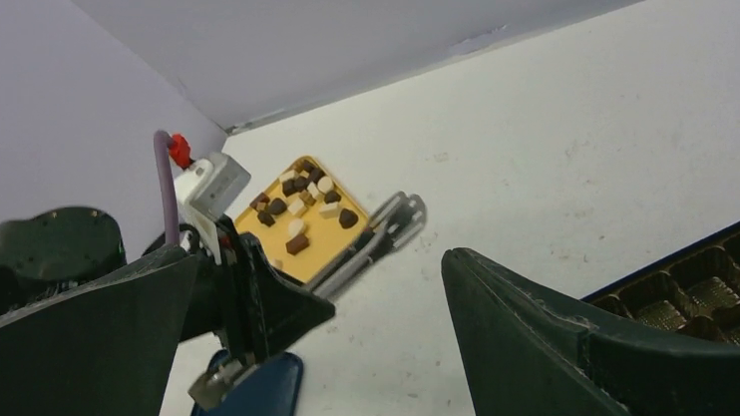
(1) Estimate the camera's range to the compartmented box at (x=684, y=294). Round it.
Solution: 35 centimetres
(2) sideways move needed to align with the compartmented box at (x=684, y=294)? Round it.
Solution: right 30 centimetres
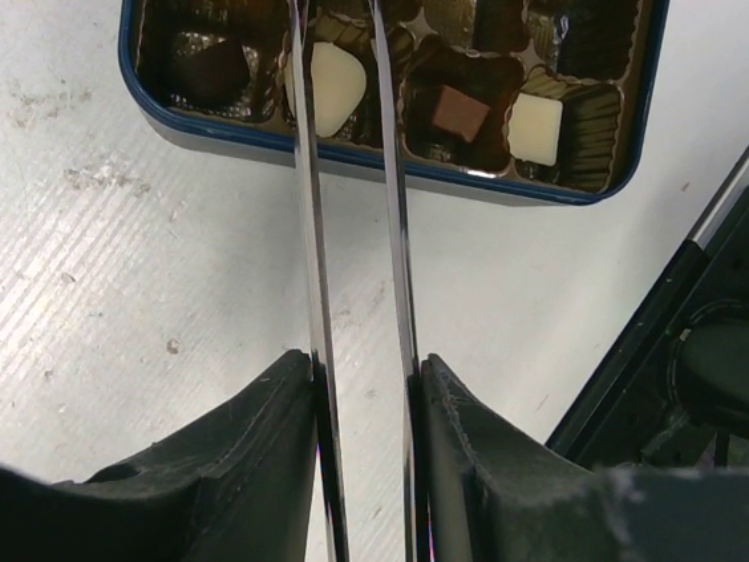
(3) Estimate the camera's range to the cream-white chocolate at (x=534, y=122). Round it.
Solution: 24 centimetres
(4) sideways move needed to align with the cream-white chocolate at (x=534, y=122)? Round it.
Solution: right 7 centimetres
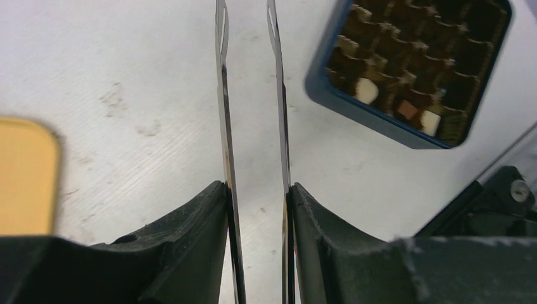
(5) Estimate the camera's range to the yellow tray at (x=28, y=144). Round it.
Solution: 27 centimetres
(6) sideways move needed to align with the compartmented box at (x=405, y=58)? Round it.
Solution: right 16 centimetres
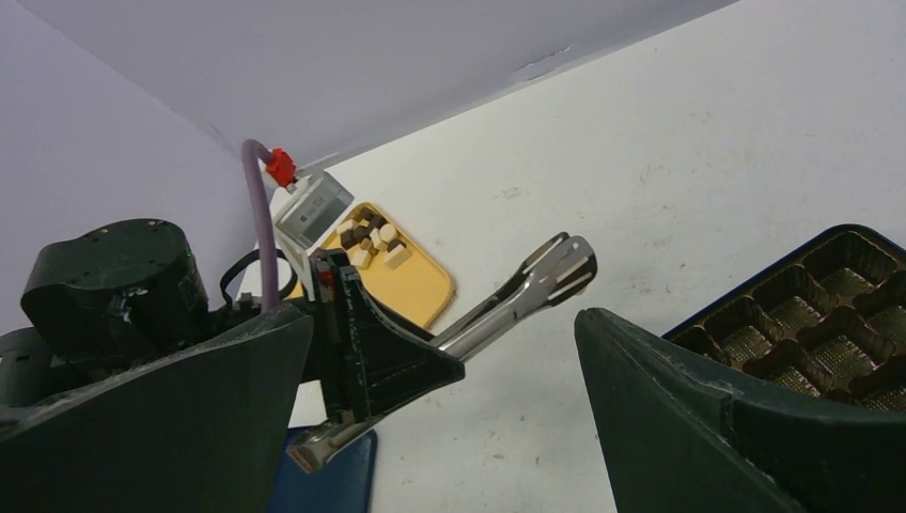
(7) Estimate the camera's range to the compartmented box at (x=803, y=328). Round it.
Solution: 35 centimetres
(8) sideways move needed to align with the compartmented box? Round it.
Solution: right 27 centimetres
